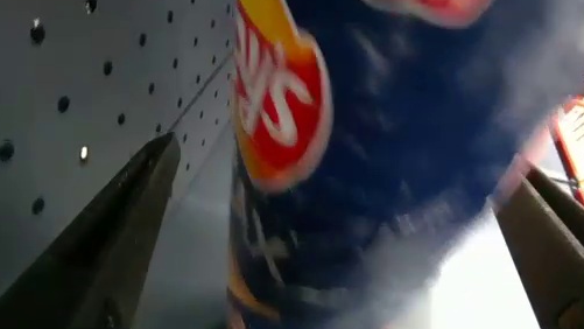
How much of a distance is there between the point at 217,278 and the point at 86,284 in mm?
135

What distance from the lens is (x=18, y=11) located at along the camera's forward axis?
105 millimetres

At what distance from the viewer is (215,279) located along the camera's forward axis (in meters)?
0.20

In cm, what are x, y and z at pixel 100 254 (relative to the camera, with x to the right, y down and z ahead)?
(-3.9, 1.8, 7.8)

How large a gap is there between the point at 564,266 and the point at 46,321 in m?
0.10

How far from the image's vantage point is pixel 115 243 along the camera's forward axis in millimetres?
81

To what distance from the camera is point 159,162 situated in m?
0.11

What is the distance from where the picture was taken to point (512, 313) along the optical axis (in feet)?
0.65

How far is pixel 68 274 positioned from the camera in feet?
0.24

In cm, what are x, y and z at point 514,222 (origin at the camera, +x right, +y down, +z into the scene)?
(5.9, 1.5, 9.9)

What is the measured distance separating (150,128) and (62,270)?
12.5 centimetres

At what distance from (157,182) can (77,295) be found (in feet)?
0.13

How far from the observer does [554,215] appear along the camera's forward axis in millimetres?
86

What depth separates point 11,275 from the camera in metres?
0.12

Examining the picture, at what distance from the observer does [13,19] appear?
10.4 cm

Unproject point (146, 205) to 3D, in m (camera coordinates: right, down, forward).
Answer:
(-0.037, 0.011, 0.097)
